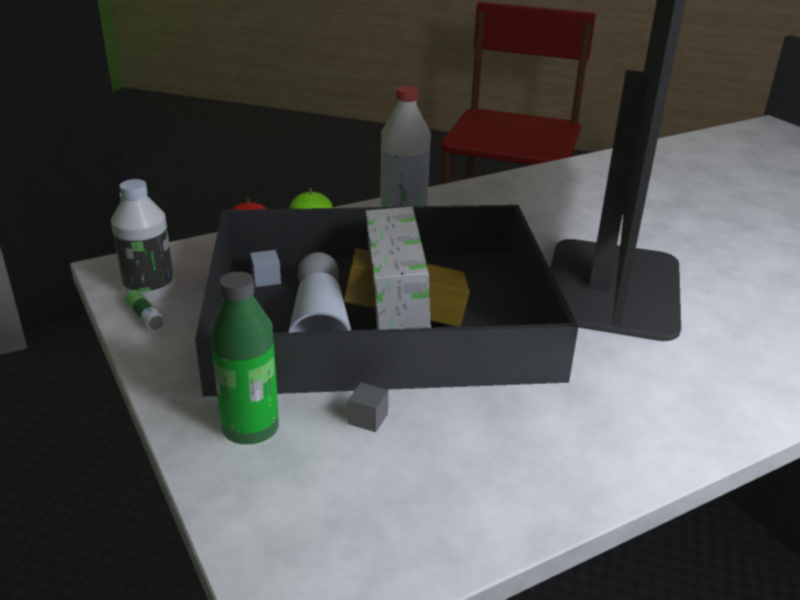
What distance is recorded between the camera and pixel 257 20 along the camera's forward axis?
166.38 inches

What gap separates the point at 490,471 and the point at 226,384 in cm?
26.6

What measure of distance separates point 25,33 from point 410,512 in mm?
2007

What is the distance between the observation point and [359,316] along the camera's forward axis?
1.006m

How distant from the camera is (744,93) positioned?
3.666 meters

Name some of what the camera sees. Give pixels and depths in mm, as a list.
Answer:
- box [398, 269]: 905 mm

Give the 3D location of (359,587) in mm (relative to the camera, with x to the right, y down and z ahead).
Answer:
(-33, 235, 669)

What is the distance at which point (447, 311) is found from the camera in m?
0.948

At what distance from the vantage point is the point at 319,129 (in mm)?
4186

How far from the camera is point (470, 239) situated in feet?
3.725

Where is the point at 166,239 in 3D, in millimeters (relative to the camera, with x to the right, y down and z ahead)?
(-289, -75, 1014)

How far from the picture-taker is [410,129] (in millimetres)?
1119

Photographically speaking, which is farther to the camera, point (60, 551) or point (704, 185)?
point (60, 551)

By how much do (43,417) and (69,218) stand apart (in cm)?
62.9

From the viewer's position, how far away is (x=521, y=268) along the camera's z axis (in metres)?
1.086

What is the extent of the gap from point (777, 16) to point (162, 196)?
272.0 centimetres

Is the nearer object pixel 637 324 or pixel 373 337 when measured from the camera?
pixel 373 337

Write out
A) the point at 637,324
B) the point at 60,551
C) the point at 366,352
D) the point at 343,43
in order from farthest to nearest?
the point at 343,43, the point at 60,551, the point at 637,324, the point at 366,352
